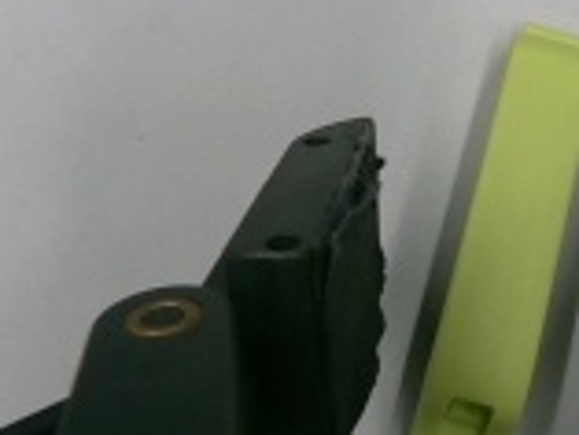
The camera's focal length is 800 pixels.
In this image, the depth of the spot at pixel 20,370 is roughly 4.7 in.
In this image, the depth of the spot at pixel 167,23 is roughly 5.0 in.
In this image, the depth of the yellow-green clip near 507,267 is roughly 4.0 in.
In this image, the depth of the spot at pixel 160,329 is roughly 2.9 in.
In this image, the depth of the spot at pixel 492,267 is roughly 4.1 in.
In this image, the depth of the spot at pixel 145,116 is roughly 4.9 in.
